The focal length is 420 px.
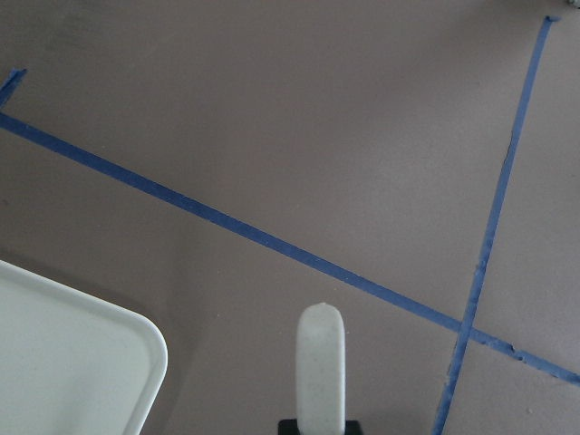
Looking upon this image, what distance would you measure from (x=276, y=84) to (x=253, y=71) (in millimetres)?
22

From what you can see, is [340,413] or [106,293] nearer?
[340,413]

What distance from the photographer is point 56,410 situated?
0.271 metres

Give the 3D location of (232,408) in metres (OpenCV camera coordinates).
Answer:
(-0.041, 0.134, 0.300)

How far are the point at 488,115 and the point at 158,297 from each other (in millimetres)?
339

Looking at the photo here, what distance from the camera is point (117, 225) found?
0.302 m

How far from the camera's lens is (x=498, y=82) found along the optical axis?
0.413 metres

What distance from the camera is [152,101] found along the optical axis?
32.4 centimetres

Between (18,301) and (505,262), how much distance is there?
1.266 feet

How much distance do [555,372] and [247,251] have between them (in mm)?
294

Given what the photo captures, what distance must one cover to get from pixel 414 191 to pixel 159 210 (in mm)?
214

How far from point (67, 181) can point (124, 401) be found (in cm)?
15.7

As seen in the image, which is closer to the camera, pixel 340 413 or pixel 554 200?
pixel 340 413

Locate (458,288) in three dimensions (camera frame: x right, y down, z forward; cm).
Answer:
(14.4, 5.9, 36.2)

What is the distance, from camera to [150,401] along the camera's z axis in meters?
0.281

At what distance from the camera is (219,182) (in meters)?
0.327

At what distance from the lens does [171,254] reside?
1.011ft

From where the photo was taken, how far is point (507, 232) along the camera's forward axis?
38.5cm

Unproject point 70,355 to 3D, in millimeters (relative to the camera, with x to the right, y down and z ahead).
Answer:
(-146, 90, 278)

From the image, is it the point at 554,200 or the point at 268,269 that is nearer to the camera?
the point at 268,269

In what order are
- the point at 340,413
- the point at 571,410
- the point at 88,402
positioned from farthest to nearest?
1. the point at 571,410
2. the point at 88,402
3. the point at 340,413

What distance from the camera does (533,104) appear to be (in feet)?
1.376

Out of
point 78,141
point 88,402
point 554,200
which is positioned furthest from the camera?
point 554,200
